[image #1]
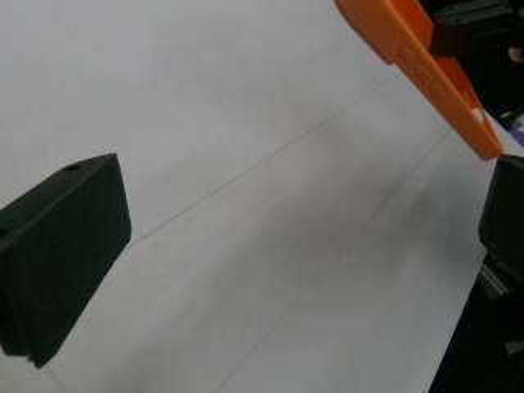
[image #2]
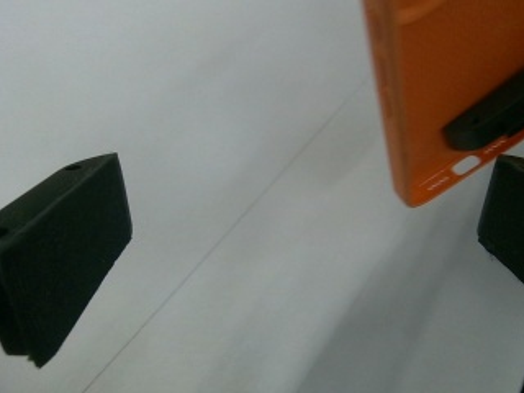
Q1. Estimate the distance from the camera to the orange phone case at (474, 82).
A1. 124 mm

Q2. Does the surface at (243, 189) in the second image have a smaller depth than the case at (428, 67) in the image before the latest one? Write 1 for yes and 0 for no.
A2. 0

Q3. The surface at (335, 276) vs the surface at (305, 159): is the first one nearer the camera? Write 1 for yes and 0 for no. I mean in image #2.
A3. 1

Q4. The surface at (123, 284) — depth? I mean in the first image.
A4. 195 mm

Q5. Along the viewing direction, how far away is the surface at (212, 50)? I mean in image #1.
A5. 318 mm

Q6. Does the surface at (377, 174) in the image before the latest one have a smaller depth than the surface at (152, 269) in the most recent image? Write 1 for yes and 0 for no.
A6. 0

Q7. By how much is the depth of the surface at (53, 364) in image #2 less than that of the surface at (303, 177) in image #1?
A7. 93 mm

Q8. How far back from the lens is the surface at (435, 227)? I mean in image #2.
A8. 249 mm

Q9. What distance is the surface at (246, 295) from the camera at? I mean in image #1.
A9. 220 mm

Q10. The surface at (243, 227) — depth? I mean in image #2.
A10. 238 mm

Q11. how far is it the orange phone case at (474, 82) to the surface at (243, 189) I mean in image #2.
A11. 159 mm

